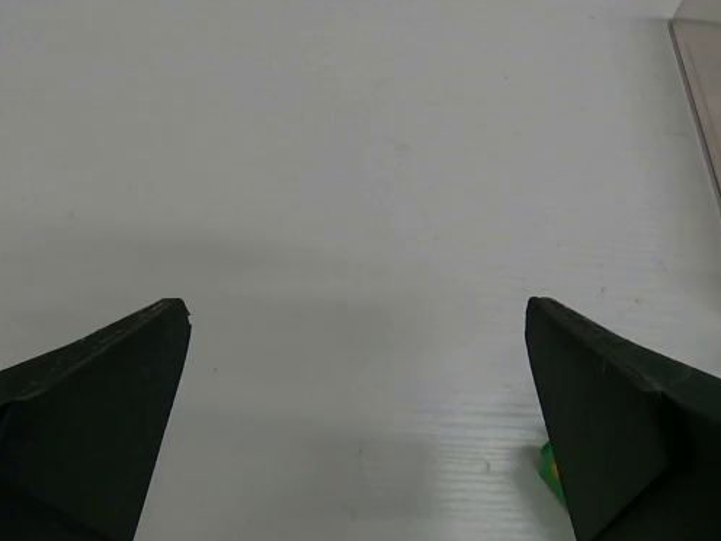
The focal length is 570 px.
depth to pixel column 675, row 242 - 0.257 m
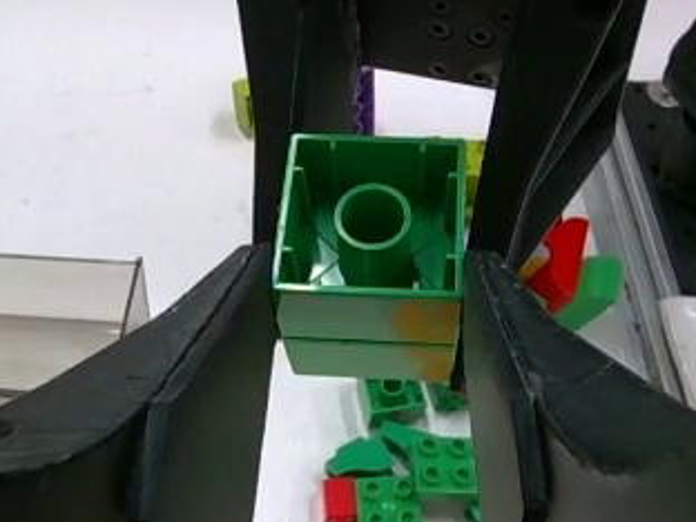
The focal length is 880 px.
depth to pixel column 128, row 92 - 0.626 m
